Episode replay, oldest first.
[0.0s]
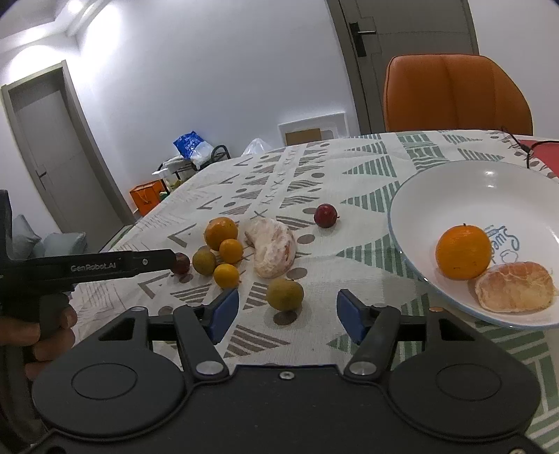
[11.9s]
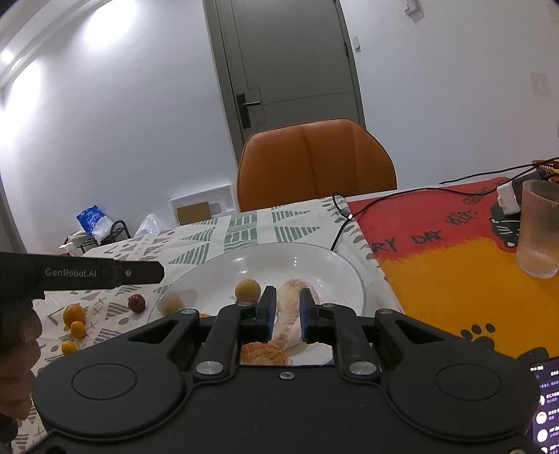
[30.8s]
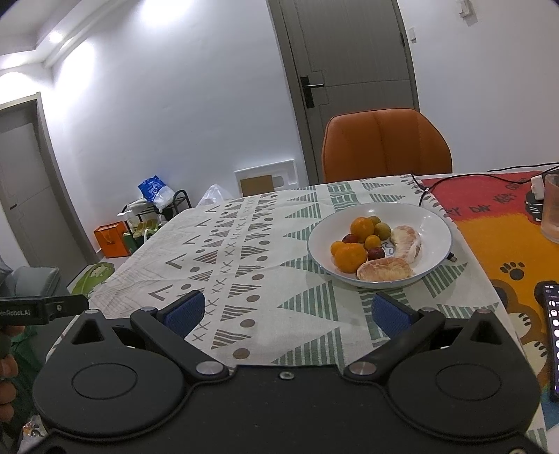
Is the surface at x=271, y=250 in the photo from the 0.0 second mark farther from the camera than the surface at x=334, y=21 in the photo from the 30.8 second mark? no
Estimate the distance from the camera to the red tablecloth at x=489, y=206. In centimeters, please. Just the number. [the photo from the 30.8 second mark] 41.9
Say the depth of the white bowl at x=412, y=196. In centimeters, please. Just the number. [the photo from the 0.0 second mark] 22.0
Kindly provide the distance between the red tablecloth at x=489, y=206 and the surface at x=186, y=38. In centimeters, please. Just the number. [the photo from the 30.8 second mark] 212.3
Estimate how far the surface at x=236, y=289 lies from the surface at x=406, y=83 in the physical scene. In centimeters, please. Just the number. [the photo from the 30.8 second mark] 183.7
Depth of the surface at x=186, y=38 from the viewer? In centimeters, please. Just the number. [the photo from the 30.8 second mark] 147.1
